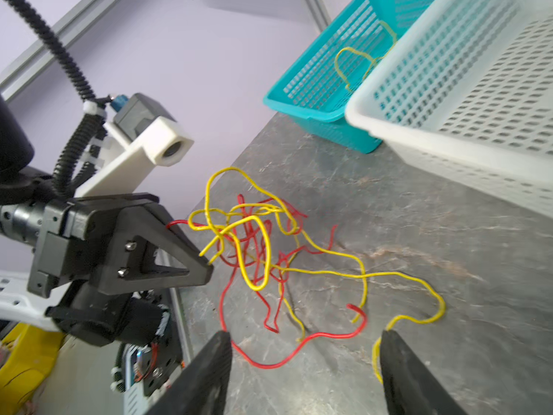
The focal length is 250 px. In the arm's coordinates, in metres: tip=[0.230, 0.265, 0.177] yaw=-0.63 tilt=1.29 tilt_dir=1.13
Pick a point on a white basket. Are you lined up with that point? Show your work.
White basket: pixel (508, 97)
Going straight down, the gripper lands at: (417, 399)
Offset right in the image ~ 0.188 m
Offset up in the image ~ 0.252 m
Image right, in the arm's axes = (cos(yaw), sin(yaw)) = (cos(-0.63), sin(-0.63)) = (0.808, -0.589)
Image up, in the arm's axes = (-sin(yaw), cos(yaw)) = (0.589, 0.808)
Move = offset right * image right + offset up * image up = 0.188 * (0.808, -0.589) + 0.252 * (0.589, 0.808) = (0.300, 0.093) m
Goal = tip + move = (0.230, 0.265) + (0.300, 0.093) = (0.530, 0.358) m
Distance to move = sqrt(0.300**2 + 0.093**2) = 0.314 m
Lined up (within 0.02 m)? 0.314 >= 0.02, so no
